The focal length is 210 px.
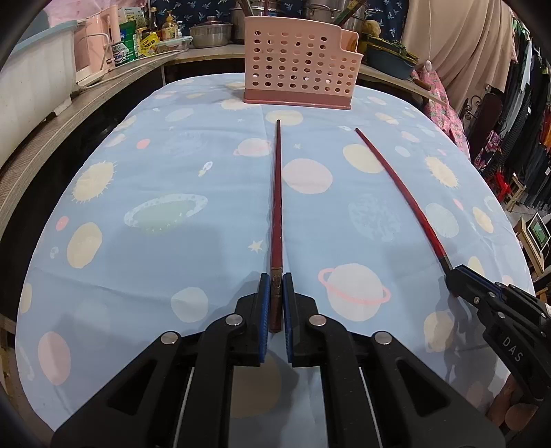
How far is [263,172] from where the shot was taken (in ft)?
0.626

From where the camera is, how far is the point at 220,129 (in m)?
0.235

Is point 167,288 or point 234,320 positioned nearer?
point 234,320

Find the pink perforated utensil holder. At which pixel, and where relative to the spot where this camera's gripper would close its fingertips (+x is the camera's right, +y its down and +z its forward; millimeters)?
(296,65), offset (30, -267, 118)

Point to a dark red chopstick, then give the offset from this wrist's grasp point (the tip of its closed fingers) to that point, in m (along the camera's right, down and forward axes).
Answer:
[277, 206], offset (0.001, -0.048, 0.035)

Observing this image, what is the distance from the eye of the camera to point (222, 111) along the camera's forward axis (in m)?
0.269

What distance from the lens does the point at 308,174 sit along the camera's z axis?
0.635 feet

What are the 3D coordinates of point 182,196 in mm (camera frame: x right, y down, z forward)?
(-80, -23, 167)

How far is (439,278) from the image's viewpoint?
0.135 metres

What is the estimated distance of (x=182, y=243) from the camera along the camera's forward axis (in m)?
0.141

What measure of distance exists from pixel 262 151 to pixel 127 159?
16.2cm

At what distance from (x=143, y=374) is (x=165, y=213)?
0.442 ft

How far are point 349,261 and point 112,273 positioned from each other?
0.175 meters

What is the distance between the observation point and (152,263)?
0.129 meters

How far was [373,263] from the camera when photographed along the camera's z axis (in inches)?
5.61

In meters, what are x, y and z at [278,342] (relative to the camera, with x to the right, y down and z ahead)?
(0.001, 0.068, 0.108)

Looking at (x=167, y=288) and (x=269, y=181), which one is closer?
(x=167, y=288)

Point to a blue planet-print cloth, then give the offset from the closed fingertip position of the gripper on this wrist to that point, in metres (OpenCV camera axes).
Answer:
[172, 172], offset (-0.100, -0.084, 0.054)

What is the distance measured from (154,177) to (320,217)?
16.0cm

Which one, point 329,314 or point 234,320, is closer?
point 234,320
